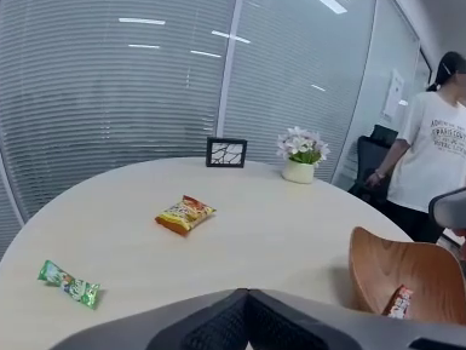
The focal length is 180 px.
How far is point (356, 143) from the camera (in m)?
1.419
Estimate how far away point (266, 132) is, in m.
0.998
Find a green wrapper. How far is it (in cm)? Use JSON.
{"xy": [88, 293], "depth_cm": 17.5}
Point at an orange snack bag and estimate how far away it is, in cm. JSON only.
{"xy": [190, 212], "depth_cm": 34.0}
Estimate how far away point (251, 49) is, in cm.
73.2
